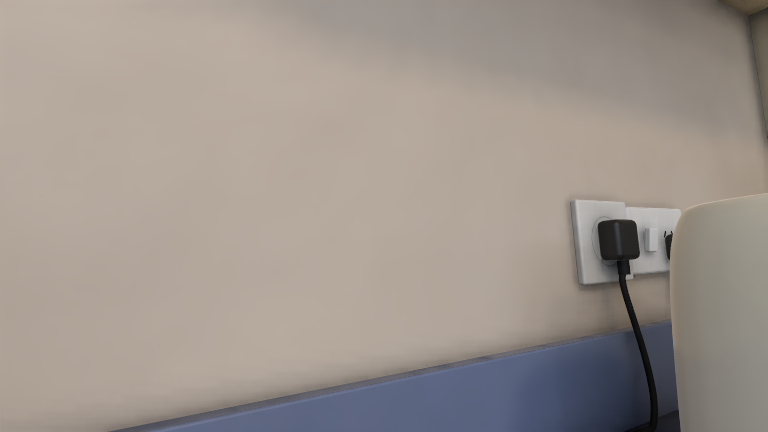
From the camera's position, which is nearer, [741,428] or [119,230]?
[741,428]

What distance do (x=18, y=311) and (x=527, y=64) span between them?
1.421 ft

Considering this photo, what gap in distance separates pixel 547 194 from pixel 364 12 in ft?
0.772

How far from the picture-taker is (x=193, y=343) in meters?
0.251

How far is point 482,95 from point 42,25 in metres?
0.314

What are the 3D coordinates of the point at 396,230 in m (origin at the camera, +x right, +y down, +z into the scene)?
(0.009, 0.011, 0.330)

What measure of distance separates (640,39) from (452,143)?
1.174 feet

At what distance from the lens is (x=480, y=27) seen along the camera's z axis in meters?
0.405

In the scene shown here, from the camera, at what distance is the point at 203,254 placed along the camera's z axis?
0.850 ft

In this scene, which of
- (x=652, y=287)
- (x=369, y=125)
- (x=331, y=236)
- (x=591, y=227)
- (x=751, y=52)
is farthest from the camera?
(x=751, y=52)

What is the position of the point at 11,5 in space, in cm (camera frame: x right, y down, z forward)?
(-19.3, -10.9, 22.7)

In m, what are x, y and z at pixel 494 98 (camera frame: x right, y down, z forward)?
(0.101, -0.108, 0.402)

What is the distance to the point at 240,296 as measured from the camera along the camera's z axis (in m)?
0.267

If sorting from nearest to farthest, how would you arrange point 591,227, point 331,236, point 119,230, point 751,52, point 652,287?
point 119,230 < point 331,236 < point 591,227 < point 652,287 < point 751,52

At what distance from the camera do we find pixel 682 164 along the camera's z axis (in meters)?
0.565

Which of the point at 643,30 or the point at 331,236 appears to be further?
the point at 643,30

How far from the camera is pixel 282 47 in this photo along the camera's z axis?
0.302 meters

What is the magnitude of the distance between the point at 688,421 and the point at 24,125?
1.224 feet

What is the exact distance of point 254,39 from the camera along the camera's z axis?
29.2 centimetres

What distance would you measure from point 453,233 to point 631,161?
282mm

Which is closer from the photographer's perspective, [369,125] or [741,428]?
[741,428]

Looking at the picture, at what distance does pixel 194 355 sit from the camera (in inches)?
9.84

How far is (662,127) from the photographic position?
1.808ft
